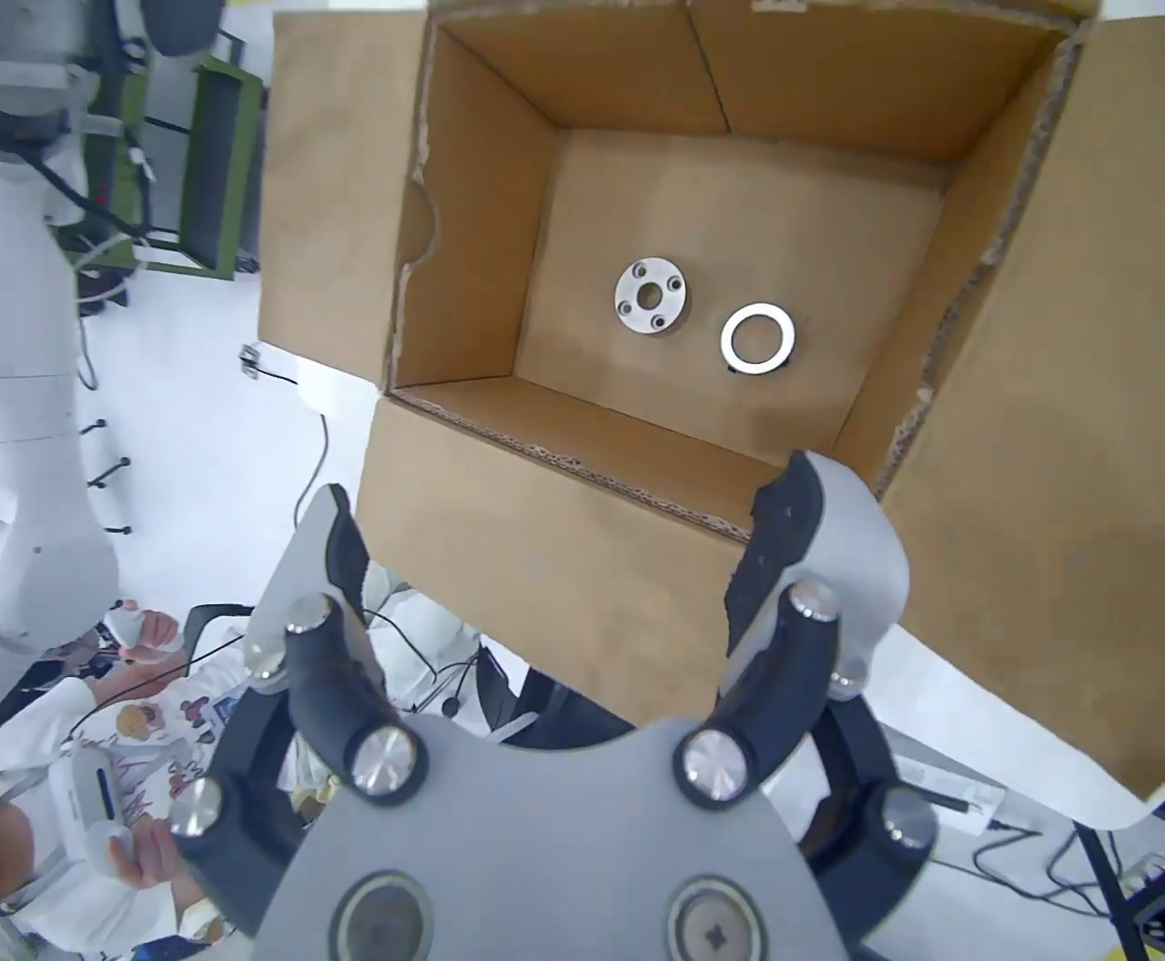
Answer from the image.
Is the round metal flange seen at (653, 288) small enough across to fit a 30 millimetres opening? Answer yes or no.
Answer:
no
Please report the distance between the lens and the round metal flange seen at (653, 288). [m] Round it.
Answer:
0.34 metres
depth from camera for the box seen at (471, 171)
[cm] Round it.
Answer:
31 centimetres
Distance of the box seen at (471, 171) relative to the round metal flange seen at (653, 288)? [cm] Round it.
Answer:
16 centimetres
